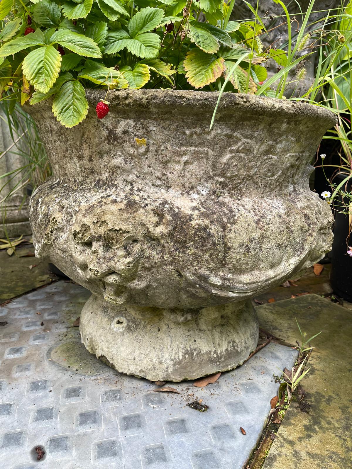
Width of the stone garden urn please. (Unit: cm)
=> 44.5 cm.
What would a ruler say the serrated leaf at (133, 44) is, lengthwise in cm?
=> 7.3 cm.
How long does the urn pedestal base measure from end to end in cm?
=> 29.8 cm.
What is the real-world size of the urn rim at its longest in cm?
=> 40.5 cm.
The length of the brown leaf on ground at (165, 390) is what in cm?
=> 5.6 cm.
Estimate the camera's range to the stone garden urn. (Unit: cm)
=> 63.7 cm.
